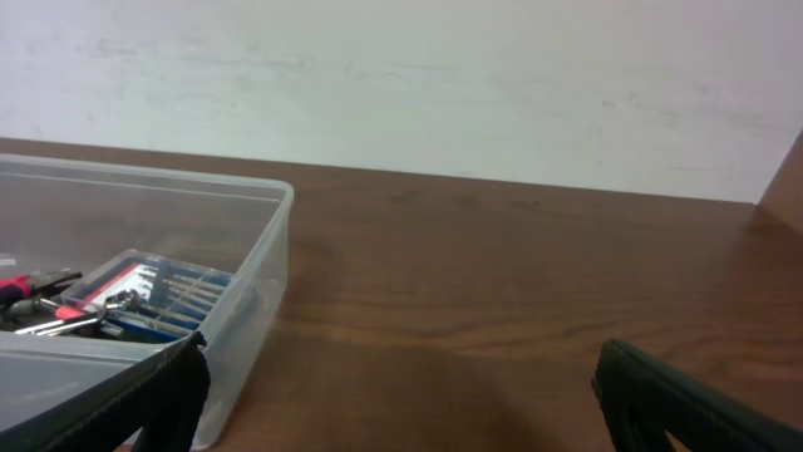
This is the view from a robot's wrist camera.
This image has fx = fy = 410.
How much more forward travel do the fingers need to be level with the container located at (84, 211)? Tell me briefly.
Answer:
Roughly 24.2 centimetres ahead of the tips.
Give the horizontal offset in the image from the fingertips to the container. Tell me briefly.
Answer:
Looks like 26.8 centimetres left.
